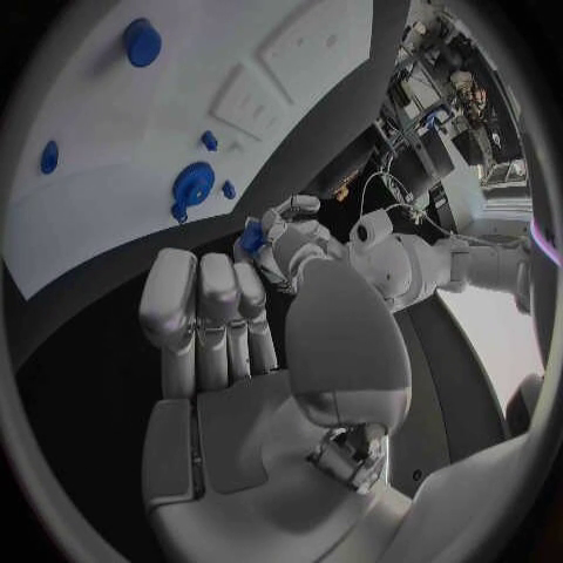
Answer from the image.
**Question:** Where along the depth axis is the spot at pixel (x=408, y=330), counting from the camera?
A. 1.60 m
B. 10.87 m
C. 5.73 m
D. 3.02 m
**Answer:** A

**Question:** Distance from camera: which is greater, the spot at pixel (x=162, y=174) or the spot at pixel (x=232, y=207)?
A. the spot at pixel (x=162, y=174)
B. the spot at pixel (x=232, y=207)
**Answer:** B

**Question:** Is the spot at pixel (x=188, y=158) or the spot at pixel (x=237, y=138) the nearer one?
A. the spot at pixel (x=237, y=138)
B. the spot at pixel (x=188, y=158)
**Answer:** B

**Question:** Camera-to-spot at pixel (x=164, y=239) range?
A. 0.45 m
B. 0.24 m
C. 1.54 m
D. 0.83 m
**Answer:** B

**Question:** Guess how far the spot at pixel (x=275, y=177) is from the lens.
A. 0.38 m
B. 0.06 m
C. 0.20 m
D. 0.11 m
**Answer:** A

